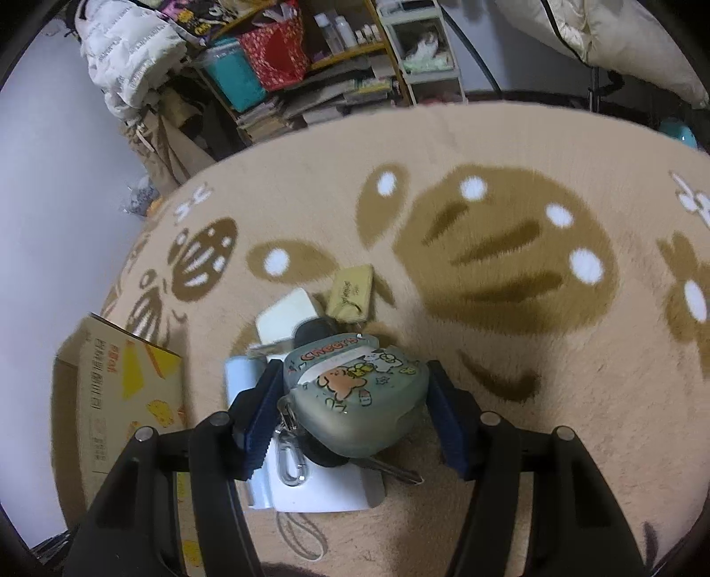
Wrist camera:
Looking at this photo, what's the depth of point (540, 260)? Answer: ~146 millimetres
How far does the camera sit from point (531, 396)? Answer: ~118 millimetres
in the picture how much farther away point (212, 131) is than point (348, 434) Answer: ~861 millimetres
Check whether the distance from the camera to point (409, 154) exceeds 120 millimetres. Answer: yes
